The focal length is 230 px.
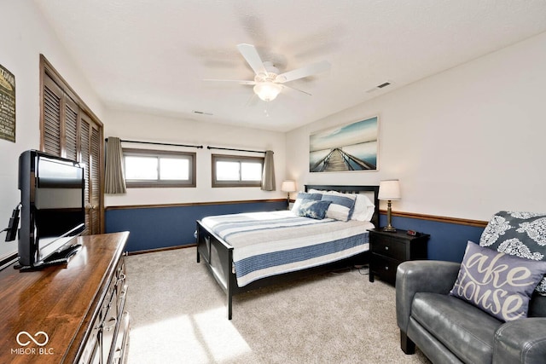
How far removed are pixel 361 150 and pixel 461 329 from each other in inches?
108

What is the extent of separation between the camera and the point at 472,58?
2352 mm

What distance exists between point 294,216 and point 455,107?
2.51 m

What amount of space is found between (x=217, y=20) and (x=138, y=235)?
3.76 metres

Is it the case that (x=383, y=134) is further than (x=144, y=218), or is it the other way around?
(x=144, y=218)

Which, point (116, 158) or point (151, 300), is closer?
point (151, 300)

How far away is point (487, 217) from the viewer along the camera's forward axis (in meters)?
2.29

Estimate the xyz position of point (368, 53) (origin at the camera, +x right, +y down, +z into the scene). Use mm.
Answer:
(954, -1281, 2240)

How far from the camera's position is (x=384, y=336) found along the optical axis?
1.91 meters

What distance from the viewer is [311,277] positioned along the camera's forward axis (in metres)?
3.07

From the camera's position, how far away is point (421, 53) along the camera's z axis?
7.37 feet

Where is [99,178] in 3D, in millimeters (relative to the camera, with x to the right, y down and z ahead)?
(-2802, -55, 3637)

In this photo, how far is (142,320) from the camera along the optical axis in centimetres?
211

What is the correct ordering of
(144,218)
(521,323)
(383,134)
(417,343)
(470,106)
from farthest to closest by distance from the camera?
1. (144,218)
2. (383,134)
3. (470,106)
4. (417,343)
5. (521,323)

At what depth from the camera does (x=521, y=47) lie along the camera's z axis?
208 centimetres

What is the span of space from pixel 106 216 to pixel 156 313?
2.45 metres

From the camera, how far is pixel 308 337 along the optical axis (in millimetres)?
1902

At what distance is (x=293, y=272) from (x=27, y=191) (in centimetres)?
228

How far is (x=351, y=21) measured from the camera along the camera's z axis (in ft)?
5.93

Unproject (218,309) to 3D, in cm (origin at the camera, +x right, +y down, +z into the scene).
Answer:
(-56, 131, 232)

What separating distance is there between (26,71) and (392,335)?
3372mm

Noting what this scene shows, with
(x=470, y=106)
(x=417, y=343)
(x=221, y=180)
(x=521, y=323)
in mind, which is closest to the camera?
(x=521, y=323)
